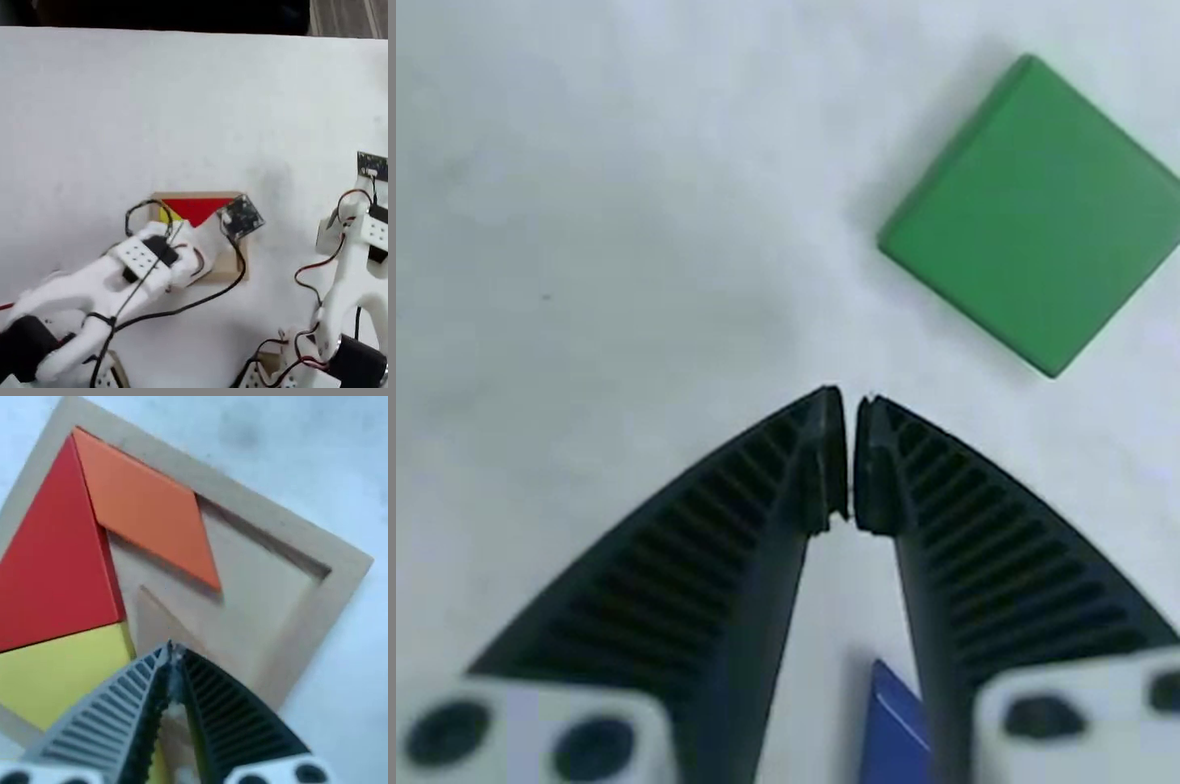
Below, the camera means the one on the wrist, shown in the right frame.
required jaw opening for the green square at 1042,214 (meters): 0.036
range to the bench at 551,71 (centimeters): 13.9
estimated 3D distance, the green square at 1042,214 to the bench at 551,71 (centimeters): 7.9
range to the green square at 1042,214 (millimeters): 135
